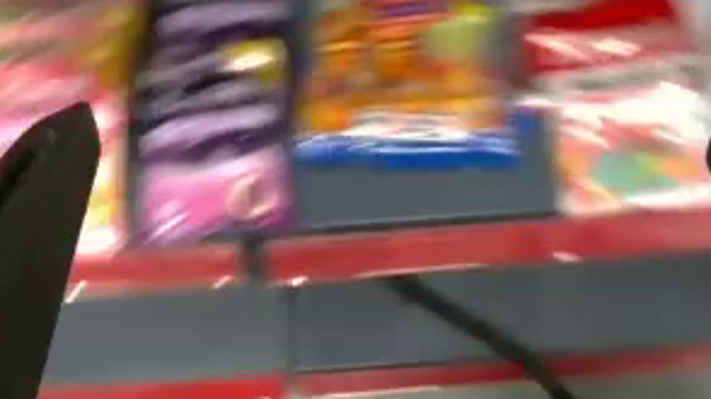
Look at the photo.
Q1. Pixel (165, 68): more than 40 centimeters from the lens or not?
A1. yes

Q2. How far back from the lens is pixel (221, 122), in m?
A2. 0.578 meters

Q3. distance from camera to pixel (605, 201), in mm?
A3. 590 millimeters

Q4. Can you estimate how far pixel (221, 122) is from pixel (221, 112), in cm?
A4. 0.9 centimeters

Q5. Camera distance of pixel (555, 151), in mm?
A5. 598 millimeters

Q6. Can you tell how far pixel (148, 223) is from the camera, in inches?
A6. 21.7 inches

